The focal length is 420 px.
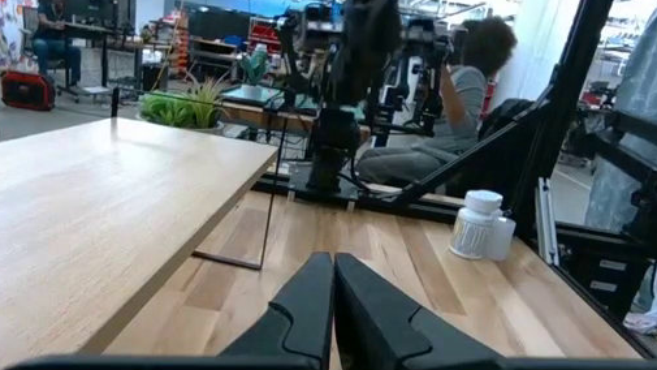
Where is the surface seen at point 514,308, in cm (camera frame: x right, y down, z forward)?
(22.8, 15.2, 52.6)

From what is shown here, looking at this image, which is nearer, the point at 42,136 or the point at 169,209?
the point at 169,209

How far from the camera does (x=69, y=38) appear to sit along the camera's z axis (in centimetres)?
465.9

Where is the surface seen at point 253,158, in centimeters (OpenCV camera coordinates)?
(-7.8, -2.7, 43.3)

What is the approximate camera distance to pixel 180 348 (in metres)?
0.352

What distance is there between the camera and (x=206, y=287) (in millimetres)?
447

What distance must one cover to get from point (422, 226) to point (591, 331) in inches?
12.01

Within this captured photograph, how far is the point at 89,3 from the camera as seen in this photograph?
461.8cm

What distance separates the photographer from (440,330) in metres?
0.067

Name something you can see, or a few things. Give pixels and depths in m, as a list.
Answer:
- table (77,197): 0.268 m

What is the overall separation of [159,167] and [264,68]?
1.892m

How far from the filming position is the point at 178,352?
34.6cm

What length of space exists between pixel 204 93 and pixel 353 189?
31.5cm

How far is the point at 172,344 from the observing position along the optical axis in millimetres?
353

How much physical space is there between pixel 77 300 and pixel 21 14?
565.3 cm

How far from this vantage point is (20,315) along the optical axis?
16.3 cm

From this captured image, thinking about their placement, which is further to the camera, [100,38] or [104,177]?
[100,38]

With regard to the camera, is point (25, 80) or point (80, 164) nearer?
point (80, 164)
